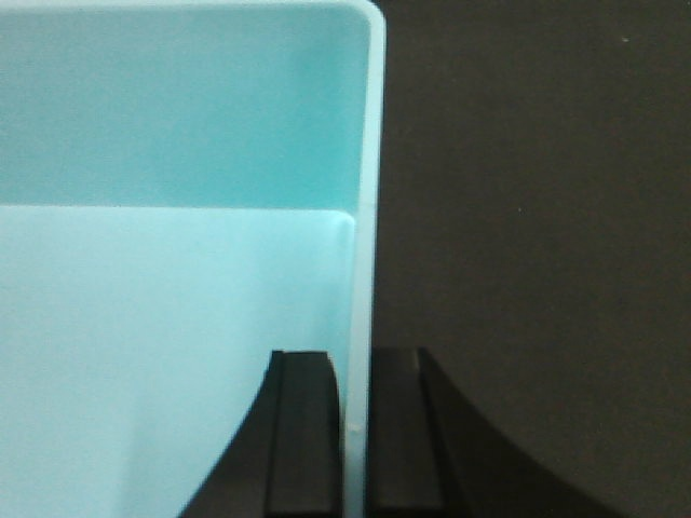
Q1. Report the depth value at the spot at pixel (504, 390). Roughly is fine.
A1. Depth: 0.42 meters.

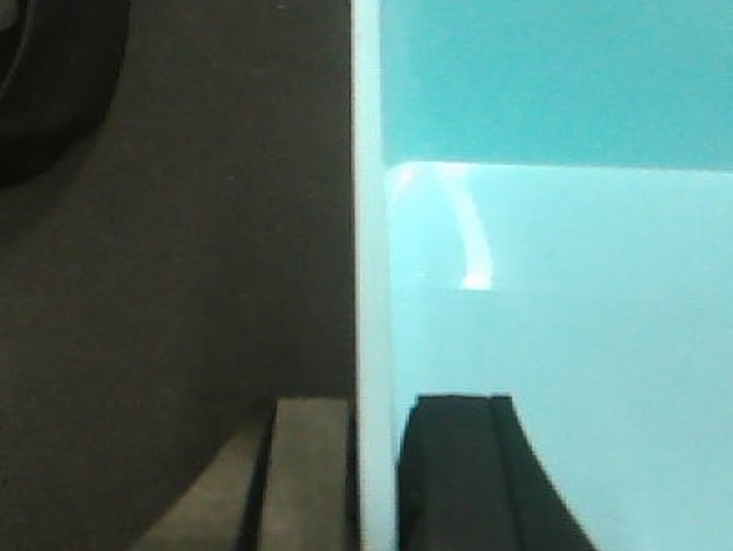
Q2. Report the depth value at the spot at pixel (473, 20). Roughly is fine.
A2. Depth: 0.22 meters.

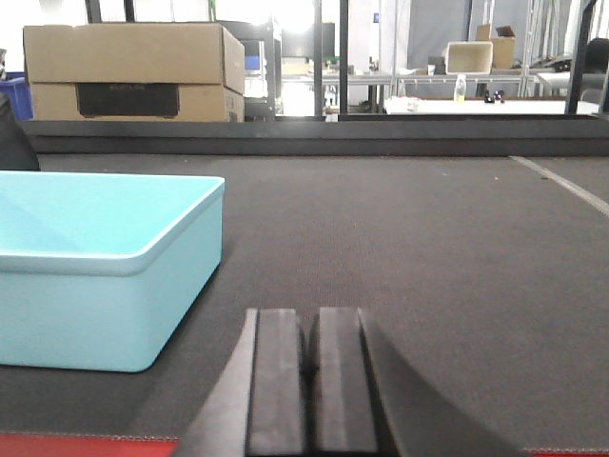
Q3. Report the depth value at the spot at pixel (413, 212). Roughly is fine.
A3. Depth: 0.71 meters.

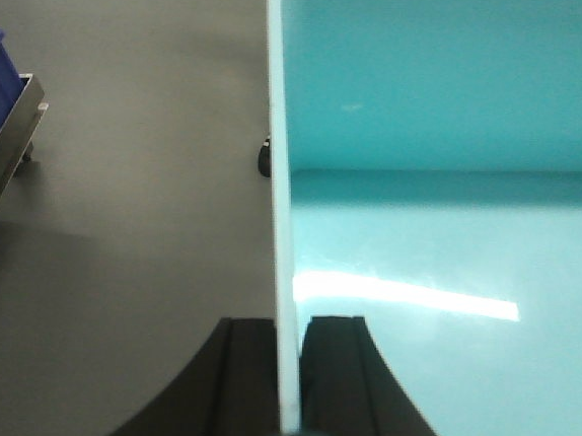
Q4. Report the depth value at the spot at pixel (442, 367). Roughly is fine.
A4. Depth: 0.21 meters.

